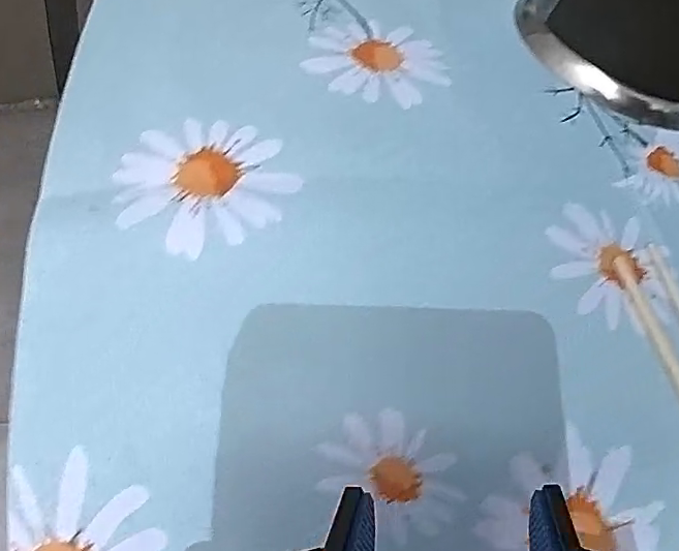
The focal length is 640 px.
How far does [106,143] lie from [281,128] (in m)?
0.064

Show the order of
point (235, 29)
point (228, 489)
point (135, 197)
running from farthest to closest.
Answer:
point (235, 29), point (135, 197), point (228, 489)

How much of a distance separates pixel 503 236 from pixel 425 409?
74mm

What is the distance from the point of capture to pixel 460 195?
223mm

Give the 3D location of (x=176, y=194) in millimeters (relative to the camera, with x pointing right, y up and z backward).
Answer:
(-54, 27, -205)

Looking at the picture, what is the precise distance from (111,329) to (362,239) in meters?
0.083

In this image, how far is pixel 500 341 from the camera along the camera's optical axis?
7.52 inches

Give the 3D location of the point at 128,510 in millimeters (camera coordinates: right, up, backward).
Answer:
(-55, -57, -148)

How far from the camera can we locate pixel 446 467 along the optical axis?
165 millimetres

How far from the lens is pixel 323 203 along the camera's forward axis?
0.695 feet

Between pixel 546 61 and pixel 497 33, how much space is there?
0.028 meters

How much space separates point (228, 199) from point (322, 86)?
0.069 m

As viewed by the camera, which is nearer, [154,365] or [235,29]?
[154,365]

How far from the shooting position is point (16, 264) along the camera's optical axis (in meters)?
1.229

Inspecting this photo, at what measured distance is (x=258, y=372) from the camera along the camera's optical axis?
0.572 ft

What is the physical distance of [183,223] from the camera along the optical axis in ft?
0.654

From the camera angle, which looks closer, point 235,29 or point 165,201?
point 165,201

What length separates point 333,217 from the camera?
0.209 m

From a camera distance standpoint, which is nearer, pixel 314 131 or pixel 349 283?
pixel 349 283

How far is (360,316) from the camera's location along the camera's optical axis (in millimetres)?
189

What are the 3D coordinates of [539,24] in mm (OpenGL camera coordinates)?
(94, 127, -289)

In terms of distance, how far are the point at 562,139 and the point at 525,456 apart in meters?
0.143

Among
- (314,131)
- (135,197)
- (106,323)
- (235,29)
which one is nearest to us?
(106,323)
